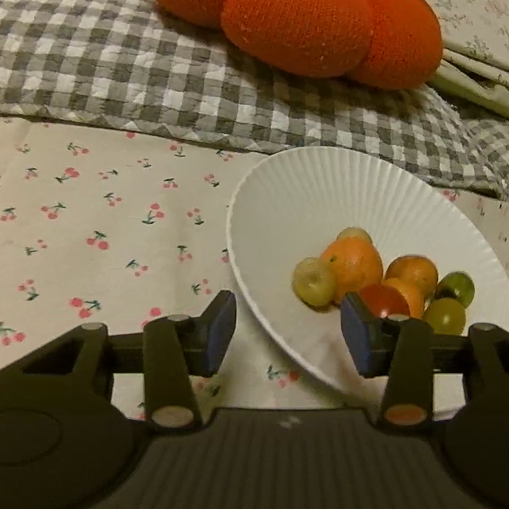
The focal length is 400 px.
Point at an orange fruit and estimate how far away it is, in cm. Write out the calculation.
Pixel: (354, 261)
Edges: (332, 274), (377, 251)
Size in the image = sqrt((377 - 332)**2 + (274 - 251)**2) = 51 px
Physical size ~ 3.1 cm
Depth = focal length * physical size / size in the image = 400 * 3.1 / 51 = 24.3 cm
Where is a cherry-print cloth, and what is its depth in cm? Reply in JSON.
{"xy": [9, 232], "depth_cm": 20.0}
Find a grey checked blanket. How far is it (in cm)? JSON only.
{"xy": [65, 38], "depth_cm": 27.3}
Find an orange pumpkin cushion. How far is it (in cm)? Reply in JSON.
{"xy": [316, 16], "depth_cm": 29.3}
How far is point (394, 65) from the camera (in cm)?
34.4
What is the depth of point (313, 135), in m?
0.341
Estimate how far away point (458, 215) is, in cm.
30.9
